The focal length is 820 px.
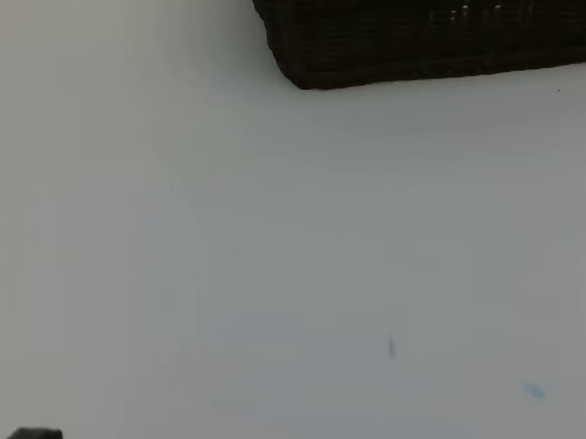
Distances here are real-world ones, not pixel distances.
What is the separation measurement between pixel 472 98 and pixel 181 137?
189mm

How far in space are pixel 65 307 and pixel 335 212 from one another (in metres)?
0.159

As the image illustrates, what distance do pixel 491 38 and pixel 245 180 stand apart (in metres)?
0.177

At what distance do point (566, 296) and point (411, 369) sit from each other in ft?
0.318

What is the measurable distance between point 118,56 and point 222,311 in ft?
0.717

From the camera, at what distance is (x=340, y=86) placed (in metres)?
0.540

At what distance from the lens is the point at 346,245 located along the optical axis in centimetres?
46.4

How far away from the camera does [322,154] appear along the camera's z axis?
50.7cm

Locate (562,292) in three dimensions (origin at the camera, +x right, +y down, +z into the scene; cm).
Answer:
(14.5, 4.0, 44.2)

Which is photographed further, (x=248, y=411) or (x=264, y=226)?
(x=264, y=226)

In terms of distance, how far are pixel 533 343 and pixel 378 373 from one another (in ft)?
0.271

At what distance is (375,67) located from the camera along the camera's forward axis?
20.76 inches

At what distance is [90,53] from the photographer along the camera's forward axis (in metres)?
0.566

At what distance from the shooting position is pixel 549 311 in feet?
1.426

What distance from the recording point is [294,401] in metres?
0.404

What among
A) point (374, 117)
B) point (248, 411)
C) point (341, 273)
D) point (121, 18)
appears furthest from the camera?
point (121, 18)

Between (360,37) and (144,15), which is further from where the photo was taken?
(144,15)

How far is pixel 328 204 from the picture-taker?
0.482m

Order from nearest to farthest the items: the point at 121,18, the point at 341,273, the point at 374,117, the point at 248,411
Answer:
1. the point at 248,411
2. the point at 341,273
3. the point at 374,117
4. the point at 121,18

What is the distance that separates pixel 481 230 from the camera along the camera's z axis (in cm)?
46.9

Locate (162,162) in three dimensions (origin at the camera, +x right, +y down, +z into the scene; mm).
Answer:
(-79, -35, 504)

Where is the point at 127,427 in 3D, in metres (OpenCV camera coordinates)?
(-0.080, 0.100, 0.397)

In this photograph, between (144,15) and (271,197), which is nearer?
(271,197)
